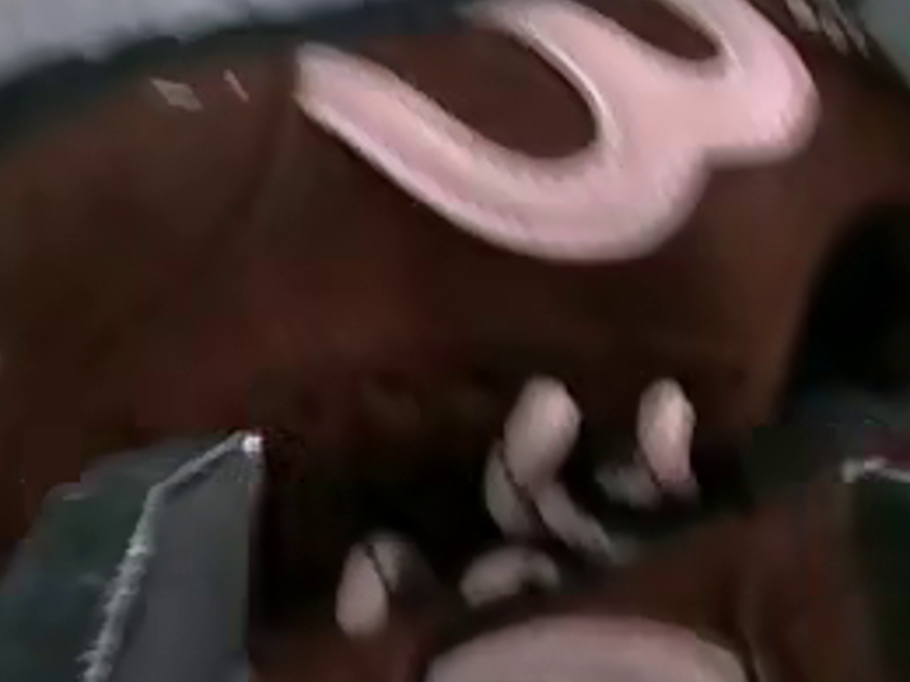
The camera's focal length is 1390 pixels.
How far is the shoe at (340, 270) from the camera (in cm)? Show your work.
True size ≈ 5.5 cm
Opposite edges: (293, 26), (384, 493)
Size in the image = √((384 - 293)² + (493 - 26)²) = 476 px
Distance = focal length · true size / size in the image = 1390 · 5.5 / 476 = 16.1 cm
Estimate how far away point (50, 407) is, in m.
0.148
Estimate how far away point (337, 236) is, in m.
0.154
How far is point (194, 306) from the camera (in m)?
0.151
